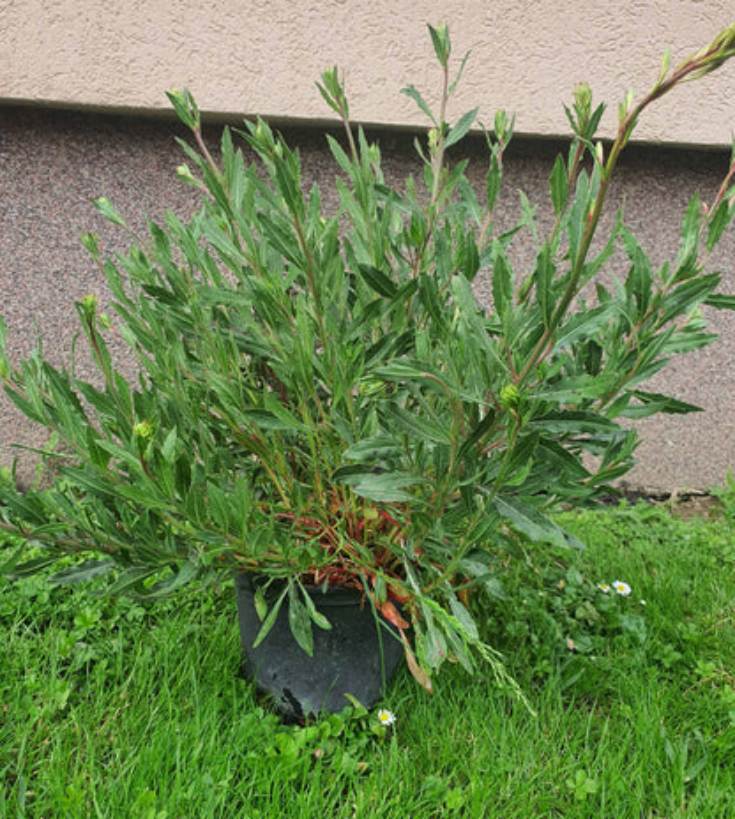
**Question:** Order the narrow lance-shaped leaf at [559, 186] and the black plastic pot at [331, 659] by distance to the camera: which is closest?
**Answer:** narrow lance-shaped leaf

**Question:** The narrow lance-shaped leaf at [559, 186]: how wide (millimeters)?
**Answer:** 16

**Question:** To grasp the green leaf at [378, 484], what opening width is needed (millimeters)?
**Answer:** 27

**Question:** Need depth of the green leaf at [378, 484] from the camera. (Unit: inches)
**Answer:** 45.6

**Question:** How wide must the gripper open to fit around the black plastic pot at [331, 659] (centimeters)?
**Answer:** 19.0

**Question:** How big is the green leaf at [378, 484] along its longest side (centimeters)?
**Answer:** 9.0

